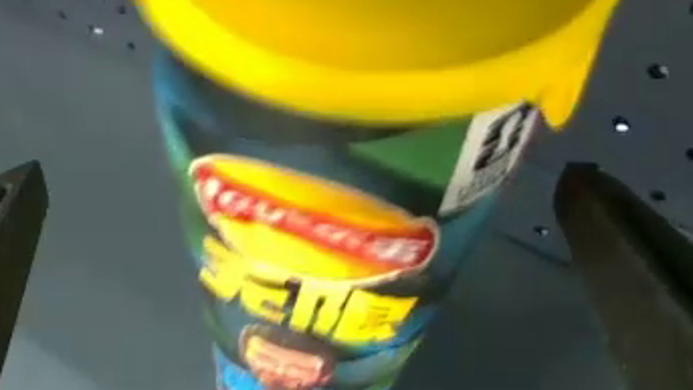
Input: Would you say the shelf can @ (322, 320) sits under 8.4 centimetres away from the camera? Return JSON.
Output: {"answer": false}
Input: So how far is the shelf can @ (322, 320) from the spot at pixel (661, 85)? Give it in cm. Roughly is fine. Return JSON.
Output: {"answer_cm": 15}
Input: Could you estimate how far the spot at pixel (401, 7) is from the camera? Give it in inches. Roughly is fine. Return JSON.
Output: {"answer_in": 3}
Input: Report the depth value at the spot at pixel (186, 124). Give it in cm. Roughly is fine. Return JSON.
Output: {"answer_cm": 10}
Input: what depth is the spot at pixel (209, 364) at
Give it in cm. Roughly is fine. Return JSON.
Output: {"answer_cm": 26}
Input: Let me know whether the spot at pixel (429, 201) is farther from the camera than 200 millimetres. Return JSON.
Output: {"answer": false}
